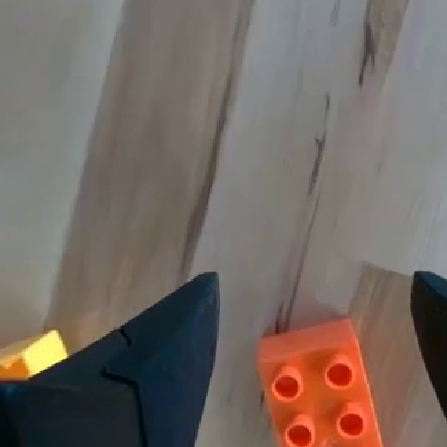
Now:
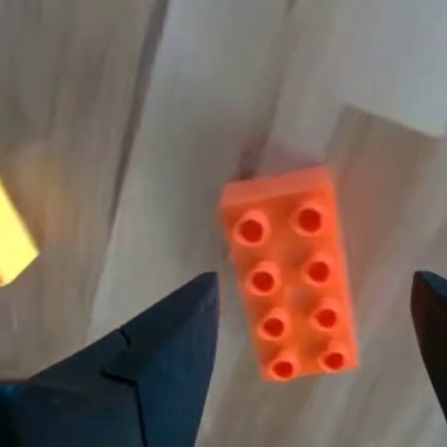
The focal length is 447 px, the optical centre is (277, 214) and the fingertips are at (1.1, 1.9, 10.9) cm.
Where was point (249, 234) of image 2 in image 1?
[286, 390]
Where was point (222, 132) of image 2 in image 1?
[258, 292]
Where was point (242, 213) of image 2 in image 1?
[279, 369]
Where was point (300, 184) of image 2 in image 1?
[329, 337]
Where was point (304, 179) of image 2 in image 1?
[332, 331]
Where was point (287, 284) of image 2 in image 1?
[322, 438]
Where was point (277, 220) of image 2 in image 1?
[310, 376]
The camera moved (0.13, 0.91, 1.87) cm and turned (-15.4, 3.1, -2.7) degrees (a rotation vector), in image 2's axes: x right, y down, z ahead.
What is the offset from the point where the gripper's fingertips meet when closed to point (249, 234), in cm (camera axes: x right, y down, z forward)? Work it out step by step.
Same point in image 1: (286, 390)
Lens distortion: small
Without the rotation = (286, 390) rotated by (15.4, -3.1, 2.7) degrees = (257, 261)
Shift in y = 261 - 234 = 27 px
Pixels from centre = 261 - 214 = 47 px
Depth = (focal length × move down - pixels from centre × move ahead) / shift = (447 × 0.91 - 47 × 1.87) / 27 = (406.77 - 87.89) / 27 = 318.88 / 27 = 11.8 cm
Right of the camera = (x - centre x) × depth / focal length = (249 - 277) × 11.8 / 447 = -0.7 cm
Down from the camera = (y - centre y) × depth / focal length = (234 - 214) × 11.8 / 447 = 0.5 cm
Offset = (right, down, depth) - fingertips = (-0.7, 0.5, 11.8) - (1.1, 1.9, 10.9) = (-1.8, -1.4, 0.9) cm
If I closed now, would that point be between the fingertips? maybe
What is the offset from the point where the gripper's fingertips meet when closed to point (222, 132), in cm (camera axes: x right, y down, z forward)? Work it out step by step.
Same point in image 1: (258, 292)
Lens distortion: small
Without the rotation = (258, 292) rotated by (15.4, -3.1, 2.7) degrees = (233, 169)
Shift in y = 169 - 132 = 37 px
Pixels from centre = 169 - 214 = -45 px
Depth = (focal length × move down - pixels from centre × move ahead) / shift = (447 × 0.91 - (-45) × 1.87) / 37 = (406.77 - (-84.15)) / 37 = 490.92 / 37 = 13.3 cm
Right of the camera = (x - centre x) × depth / focal length = (222 - 277) × 13.3 / 447 = -1.6 cm
Down from the camera = (y - centre y) × depth / focal length = (132 - 214) × 13.3 / 447 = -2.4 cm
Offset = (right, down, depth) - fingertips = (-1.6, -2.4, 13.3) - (1.1, 1.9, 10.9) = (-2.7, -4.3, 2.4) cm
If I closed now, would that point be between the fingertips? no
